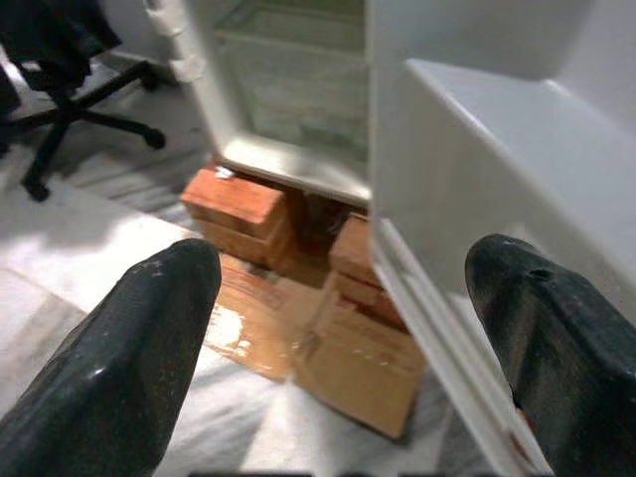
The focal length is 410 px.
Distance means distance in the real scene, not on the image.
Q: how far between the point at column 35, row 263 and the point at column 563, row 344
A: Roughly 1.258 meters in a straight line.
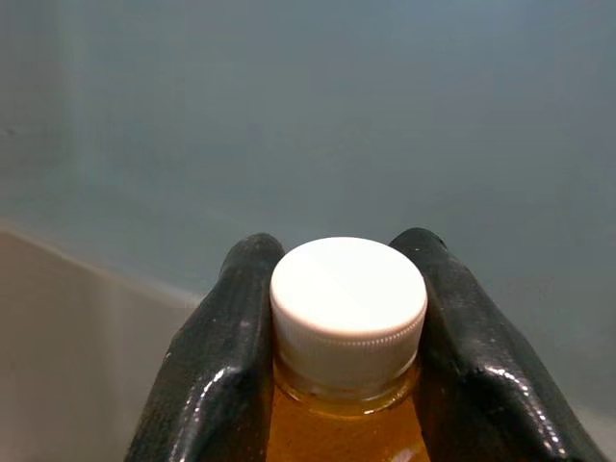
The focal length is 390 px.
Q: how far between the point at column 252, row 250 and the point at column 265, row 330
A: Roughly 0.021 meters in a straight line.
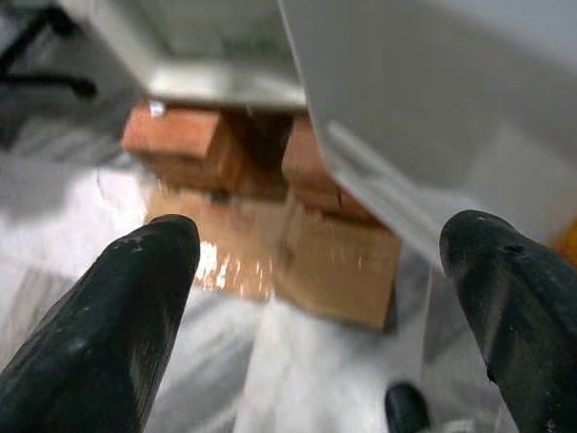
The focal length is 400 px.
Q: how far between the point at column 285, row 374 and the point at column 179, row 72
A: Roughly 0.624 meters in a straight line.
